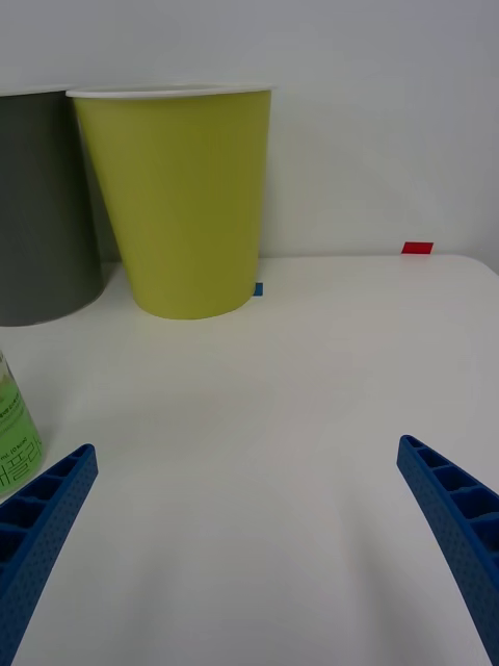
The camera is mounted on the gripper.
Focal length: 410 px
- How much more distant than the spot at (346, 511) is the spot at (343, 209)?
- ~32 centimetres
- Please tell me the depth of the spot at (74, 279) as seen from the camera.
- ~48 centimetres
- Depth to the spot at (212, 621), please.
- ~21 centimetres
